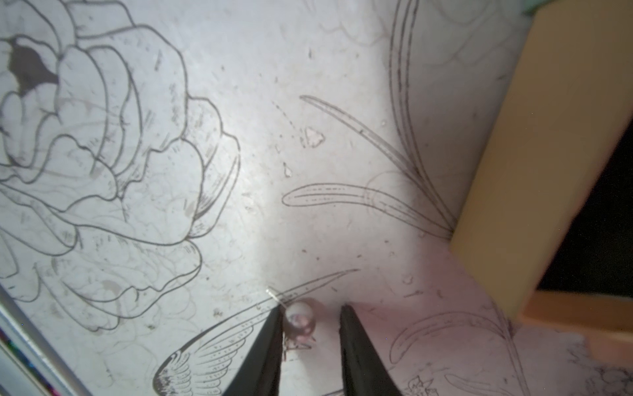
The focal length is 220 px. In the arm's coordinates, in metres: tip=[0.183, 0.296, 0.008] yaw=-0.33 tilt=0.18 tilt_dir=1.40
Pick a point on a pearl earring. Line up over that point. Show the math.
Pearl earring: at (300, 319)
Where the gripper would land: (312, 321)
Gap right in the image ~ -0.004 m
Gap up in the image ~ 0.001 m
Image right, in the arm's axes = (cos(yaw), sin(yaw)) = (cos(-0.33), sin(-0.33)) = (0.946, -0.324)
Image up, in the arm's axes = (-sin(yaw), cos(yaw)) = (0.324, 0.946)
Move = gap right * image right + gap up * image up = -0.004 * (0.946, -0.324) + 0.001 * (0.324, 0.946) = (-0.003, 0.002) m
New position = tip + move = (0.183, 0.296) + (-0.003, 0.002) = (0.180, 0.298) m
Distance to move = sqrt((-0.003)**2 + 0.002**2) = 0.004 m
Already lined up (within 0.02 m)? 0.004 < 0.02, so yes
